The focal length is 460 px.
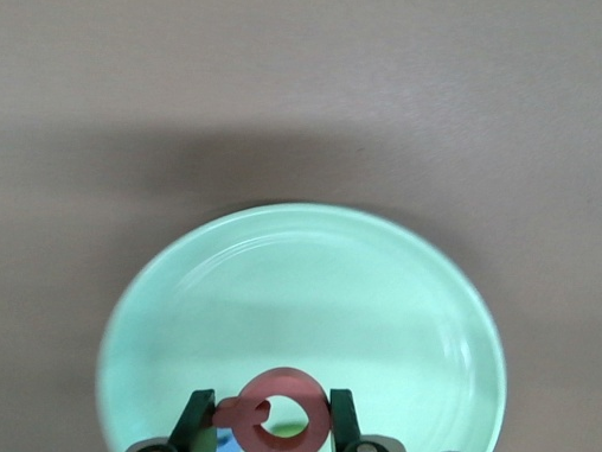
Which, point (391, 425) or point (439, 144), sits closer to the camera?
point (439, 144)

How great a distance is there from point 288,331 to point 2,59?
0.614 feet

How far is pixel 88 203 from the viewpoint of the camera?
22.7 centimetres

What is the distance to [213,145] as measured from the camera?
221 mm

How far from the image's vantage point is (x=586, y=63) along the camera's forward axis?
0.207 metres

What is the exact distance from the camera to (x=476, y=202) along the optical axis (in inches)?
8.68

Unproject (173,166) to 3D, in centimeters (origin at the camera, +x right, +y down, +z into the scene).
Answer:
(-6.2, -2.9, 22.3)

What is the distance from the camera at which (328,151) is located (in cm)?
21.9

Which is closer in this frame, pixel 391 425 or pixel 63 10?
pixel 63 10

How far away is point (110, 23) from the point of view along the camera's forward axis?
21.1cm

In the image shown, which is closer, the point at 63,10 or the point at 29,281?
the point at 63,10

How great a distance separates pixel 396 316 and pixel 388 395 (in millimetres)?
45

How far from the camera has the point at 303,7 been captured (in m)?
0.207

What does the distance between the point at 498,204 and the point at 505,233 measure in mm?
15

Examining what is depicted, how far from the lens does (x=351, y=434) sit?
0.403 feet

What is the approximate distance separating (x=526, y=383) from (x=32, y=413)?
0.885 ft

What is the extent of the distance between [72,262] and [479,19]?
22.6 centimetres

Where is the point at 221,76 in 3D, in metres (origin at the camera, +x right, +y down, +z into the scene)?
(-0.037, -0.069, 0.214)

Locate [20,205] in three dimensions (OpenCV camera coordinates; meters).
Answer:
(-0.140, -0.010, 0.228)

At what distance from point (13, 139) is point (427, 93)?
19.8 centimetres

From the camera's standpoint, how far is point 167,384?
24.0 centimetres
